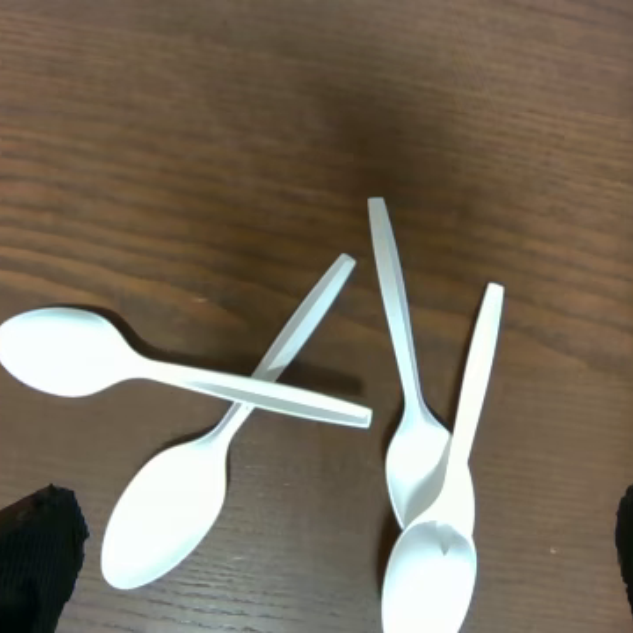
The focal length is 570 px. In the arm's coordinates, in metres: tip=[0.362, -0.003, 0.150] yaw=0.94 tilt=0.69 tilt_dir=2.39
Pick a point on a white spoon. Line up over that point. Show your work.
White spoon: at (169, 503)
Spot straight below the gripper: (305, 475)
Gap right in the image ≈ -0.055 m
Gap up in the image ≈ -0.012 m
Image right, in the arm's axes = (cos(yaw), sin(yaw)) = (cos(0.94), sin(0.94)) = (0.590, 0.808)
Image up, in the arm's axes = (-sin(yaw), cos(yaw)) = (-0.808, 0.590)
Move = gap right × image right + gap up × image up = -0.055 × (0.590, 0.808) + (-0.012) × (-0.808, 0.590) = (-0.023, -0.052) m
New position = tip + move = (0.362, -0.003) + (-0.023, -0.052) = (0.339, -0.055) m
Length of the move = √((-0.023)² + (-0.052)²) = 0.057 m
Lined up before the move (within 0.02 m)? 0.057 ≥ 0.02, so no
